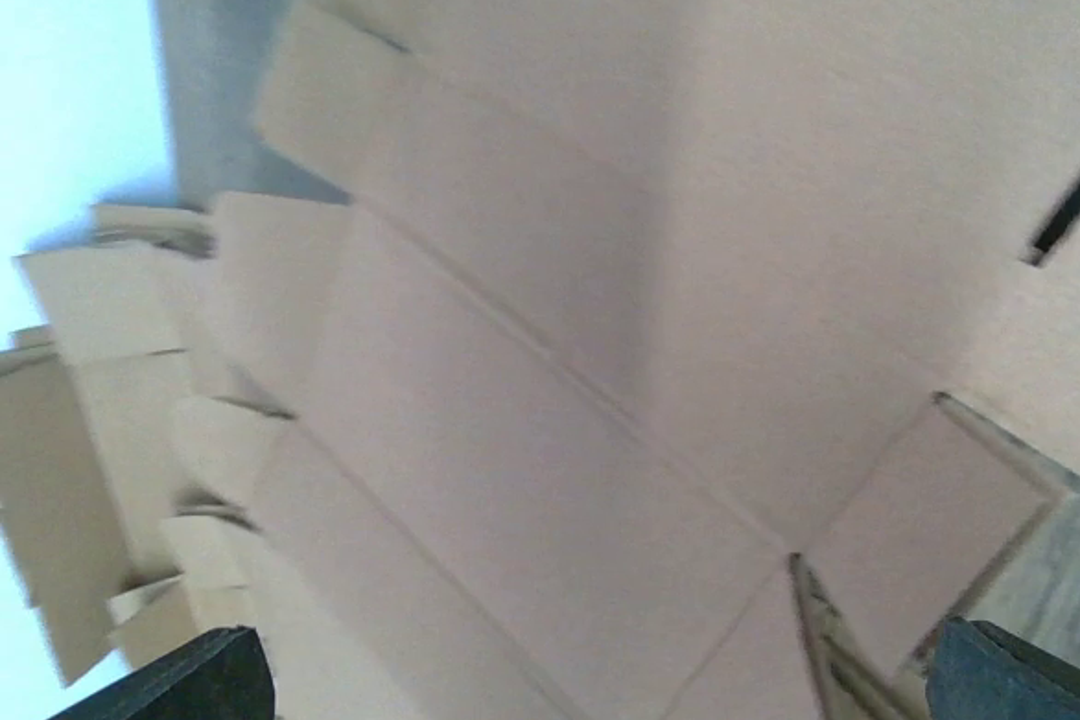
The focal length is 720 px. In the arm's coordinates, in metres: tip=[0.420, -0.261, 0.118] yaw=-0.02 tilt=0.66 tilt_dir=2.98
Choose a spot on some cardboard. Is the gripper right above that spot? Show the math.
Cardboard: pixel (63, 531)
Where the gripper would land: (844, 449)
Offset right in the image ≈ -0.382 m
Offset up in the image ≈ -0.123 m
Image right, in the arm's axes = (cos(yaw), sin(yaw)) = (cos(-0.02), sin(-0.02)) = (1.000, -0.020)
Image up, in the arm's axes = (-sin(yaw), cos(yaw)) = (0.020, 1.000)
Move = offset right * image right + offset up * image up = -0.382 * (1.000, -0.020) + (-0.123) * (0.020, 1.000) = (-0.384, -0.115) m
Target = tip + move = (0.420, -0.261) + (-0.384, -0.115) = (0.036, -0.376) m
Length of the move = sqrt((-0.384)^2 + (-0.115)^2) = 0.401 m
Lined up (within 0.02 m)? 0.401 >= 0.02, so no
